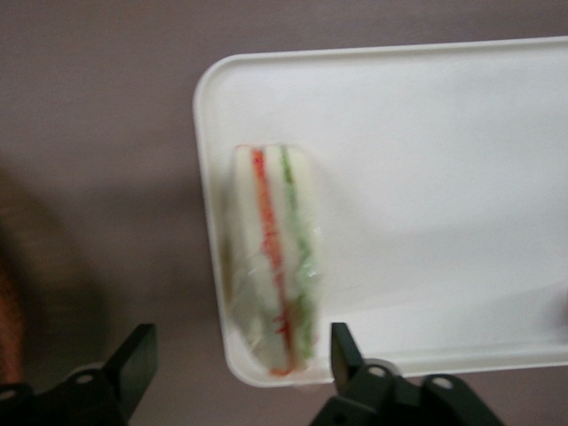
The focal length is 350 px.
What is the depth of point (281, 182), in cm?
22.5
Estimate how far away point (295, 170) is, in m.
0.249
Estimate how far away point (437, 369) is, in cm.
30.8
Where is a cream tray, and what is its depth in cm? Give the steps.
Position in the image: (426, 177)
Opposite edges: (379, 48), (397, 365)
Apparent size = √((397 − 379)² + (365 − 48)²) = 318 px
Actual size ≈ 26.3 cm
Distance from the camera = focal length × actual size ÷ apparent size = 350 × 26.3 ÷ 318 = 28.9 cm
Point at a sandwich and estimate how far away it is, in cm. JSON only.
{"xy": [271, 265], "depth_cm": 20.3}
